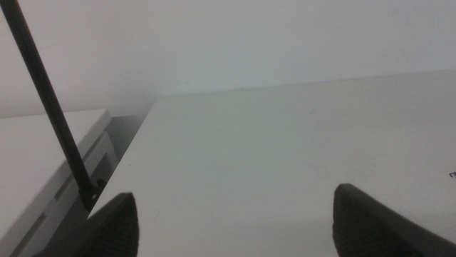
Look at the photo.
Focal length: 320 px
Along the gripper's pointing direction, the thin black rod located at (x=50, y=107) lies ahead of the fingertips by 31 cm.
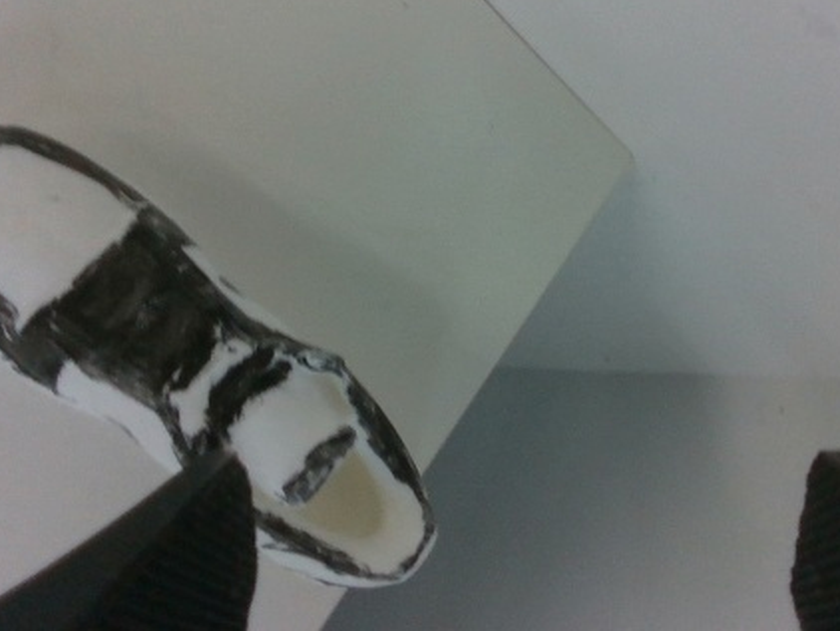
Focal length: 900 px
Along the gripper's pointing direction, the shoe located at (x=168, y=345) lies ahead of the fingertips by 10 cm.
